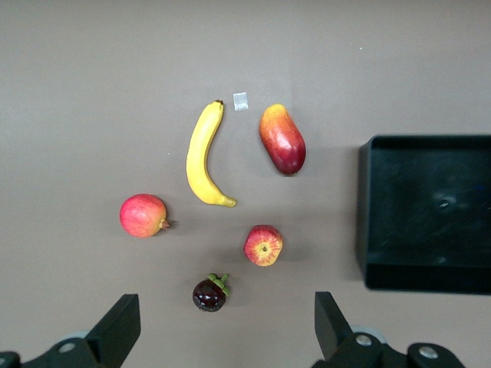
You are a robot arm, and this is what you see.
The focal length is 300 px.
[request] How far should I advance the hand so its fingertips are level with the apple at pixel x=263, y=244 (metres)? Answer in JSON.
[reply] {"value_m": 0.334}
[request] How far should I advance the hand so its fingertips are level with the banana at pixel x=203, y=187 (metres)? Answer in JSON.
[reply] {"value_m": 0.364}
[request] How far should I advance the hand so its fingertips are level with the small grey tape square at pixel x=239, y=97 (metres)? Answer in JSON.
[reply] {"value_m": 0.386}
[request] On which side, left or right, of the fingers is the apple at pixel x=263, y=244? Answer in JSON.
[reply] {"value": "right"}
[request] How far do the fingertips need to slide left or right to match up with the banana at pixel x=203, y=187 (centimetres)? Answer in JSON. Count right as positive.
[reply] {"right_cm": -6.8}
